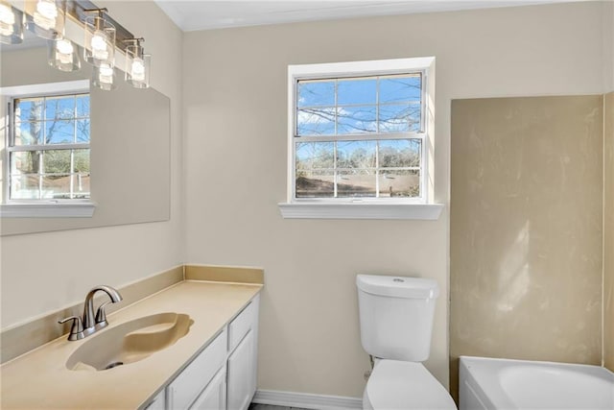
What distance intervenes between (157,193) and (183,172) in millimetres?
290

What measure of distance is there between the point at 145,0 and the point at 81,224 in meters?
1.26

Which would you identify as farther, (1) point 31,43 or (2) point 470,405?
(2) point 470,405

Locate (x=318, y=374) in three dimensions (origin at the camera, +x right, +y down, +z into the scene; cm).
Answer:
(8, 107, 181)

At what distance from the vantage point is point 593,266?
1619mm

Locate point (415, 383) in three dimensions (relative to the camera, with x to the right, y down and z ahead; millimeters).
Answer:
(507, 832, 1341)

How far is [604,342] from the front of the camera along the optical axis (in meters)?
1.61

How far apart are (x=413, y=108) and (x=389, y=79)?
247 millimetres

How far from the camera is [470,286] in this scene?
1.70 metres

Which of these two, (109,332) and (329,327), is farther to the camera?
(329,327)

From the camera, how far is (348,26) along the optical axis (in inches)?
69.8

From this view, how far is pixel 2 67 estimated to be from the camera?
931 millimetres

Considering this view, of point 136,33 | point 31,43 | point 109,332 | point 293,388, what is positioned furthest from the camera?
point 293,388

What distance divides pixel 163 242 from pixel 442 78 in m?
1.93

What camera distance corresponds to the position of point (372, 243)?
1756mm

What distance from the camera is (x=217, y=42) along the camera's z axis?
1.89 m

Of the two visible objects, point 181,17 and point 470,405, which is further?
point 181,17

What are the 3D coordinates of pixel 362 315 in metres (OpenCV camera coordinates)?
(0.32, 0.63, 1.64)

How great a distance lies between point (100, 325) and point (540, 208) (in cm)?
229

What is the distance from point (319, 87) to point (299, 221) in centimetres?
92

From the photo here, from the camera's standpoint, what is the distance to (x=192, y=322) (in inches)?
51.0

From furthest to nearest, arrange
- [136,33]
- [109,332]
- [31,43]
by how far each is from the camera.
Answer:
[136,33] > [109,332] > [31,43]

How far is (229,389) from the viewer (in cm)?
140
